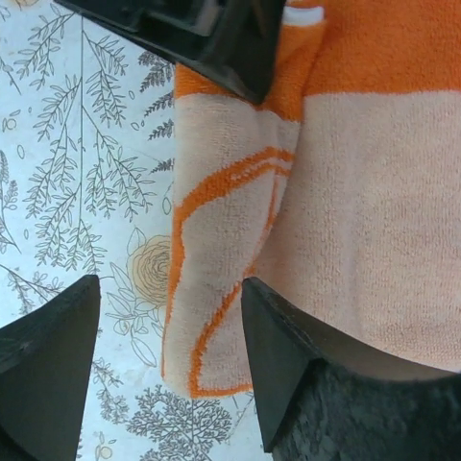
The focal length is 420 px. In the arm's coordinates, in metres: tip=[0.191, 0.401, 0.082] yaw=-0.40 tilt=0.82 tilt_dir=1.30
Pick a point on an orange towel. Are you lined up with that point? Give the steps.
Orange towel: at (376, 191)
Going straight down, the gripper lands at: (178, 273)
Gap right in the image ≈ 0.087 m
Gap up in the image ≈ 0.035 m
Image right, in the arm's axes = (cos(yaw), sin(yaw)) = (cos(-0.40), sin(-0.40)) = (0.921, -0.389)
Image up, in the arm's axes = (-sin(yaw), cos(yaw)) = (0.389, 0.921)
Move = gap right * image right + gap up * image up = 0.087 * (0.921, -0.389) + 0.035 * (0.389, 0.921) = (0.094, -0.002) m
Goal = tip + move = (0.191, 0.401) + (0.094, -0.002) = (0.285, 0.399) m
Distance to move = sqrt(0.094^2 + (-0.002)^2) = 0.094 m
Lined up (within 0.02 m)? 0.094 >= 0.02, so no
